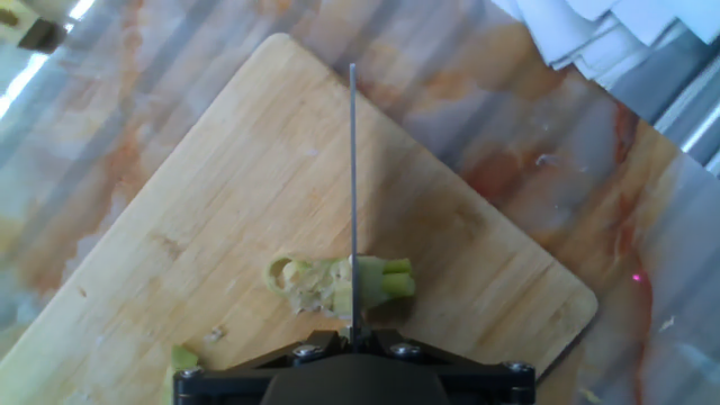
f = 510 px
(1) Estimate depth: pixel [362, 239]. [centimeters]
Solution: Around 28.0 centimeters
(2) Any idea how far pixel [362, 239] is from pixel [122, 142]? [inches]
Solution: Around 5.9 inches
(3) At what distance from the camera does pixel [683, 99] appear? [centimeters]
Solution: Around 29.3 centimeters
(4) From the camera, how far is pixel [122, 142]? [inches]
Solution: Around 11.5 inches
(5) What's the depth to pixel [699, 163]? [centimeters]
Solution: Around 29.5 centimeters
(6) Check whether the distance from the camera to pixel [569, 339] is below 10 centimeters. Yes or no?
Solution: No
